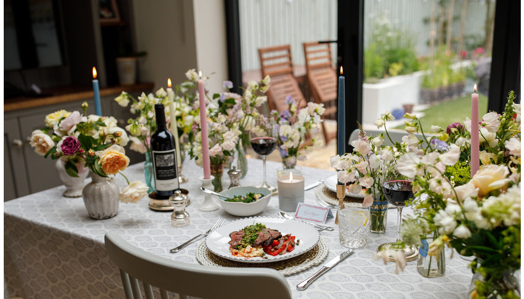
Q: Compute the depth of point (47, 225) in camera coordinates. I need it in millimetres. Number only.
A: 2068
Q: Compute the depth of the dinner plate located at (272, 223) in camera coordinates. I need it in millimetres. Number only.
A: 1944
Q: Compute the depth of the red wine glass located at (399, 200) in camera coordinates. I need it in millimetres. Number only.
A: 1738
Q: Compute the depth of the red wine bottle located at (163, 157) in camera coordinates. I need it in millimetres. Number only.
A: 2083
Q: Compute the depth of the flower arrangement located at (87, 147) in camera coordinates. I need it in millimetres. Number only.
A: 2050
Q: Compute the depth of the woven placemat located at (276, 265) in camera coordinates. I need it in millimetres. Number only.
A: 1737
